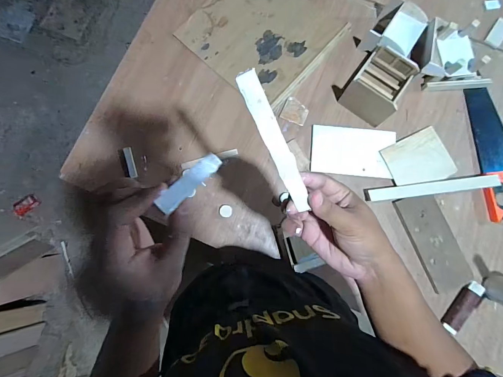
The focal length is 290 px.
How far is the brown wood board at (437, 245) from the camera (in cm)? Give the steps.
Endpoints: (412, 198), (457, 290)
Real span ≈ 24.6 cm
Span in pixels = √((457 − 412)² + (290 − 198)²) = 102 px
Depth = focal length × real span / span in pixels = 290 × 24.6 / 102 = 69.9 cm
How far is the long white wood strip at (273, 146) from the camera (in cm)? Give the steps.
Endpoints: (243, 73), (307, 212)
Real span ≈ 13.7 cm
Span in pixels = √((307 − 243)² + (212 − 73)²) = 153 px
Depth = focal length × real span / span in pixels = 290 × 13.7 / 153 = 26.0 cm
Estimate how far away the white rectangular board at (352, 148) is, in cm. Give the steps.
Endpoints: (311, 136), (395, 142)
Real span ≈ 21.3 cm
Span in pixels = √((395 − 311)² + (142 − 136)²) = 84 px
Depth = focal length × real span / span in pixels = 290 × 21.3 / 84 = 73.5 cm
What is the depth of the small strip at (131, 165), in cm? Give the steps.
Endpoints: (127, 147), (133, 179)
Real span ≈ 8.3 cm
Span in pixels = √((133 − 127)² + (179 − 147)²) = 33 px
Depth = focal length × real span / span in pixels = 290 × 8.3 / 33 = 72.9 cm
